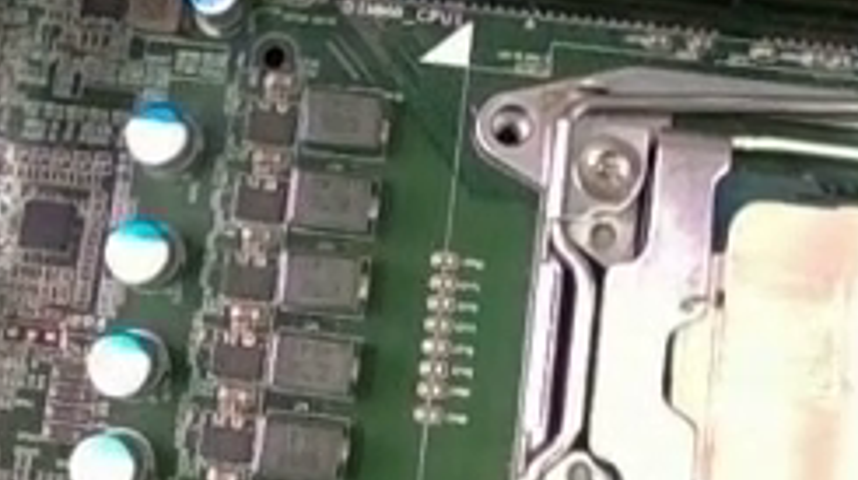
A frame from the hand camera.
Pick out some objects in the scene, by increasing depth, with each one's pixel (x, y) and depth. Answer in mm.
blue-topped capacitor: [120, 362], 171 mm
blue-topped capacitor: [138, 250], 173 mm
blue-topped capacitor: [159, 134], 176 mm
metal screw: [607, 169], 176 mm

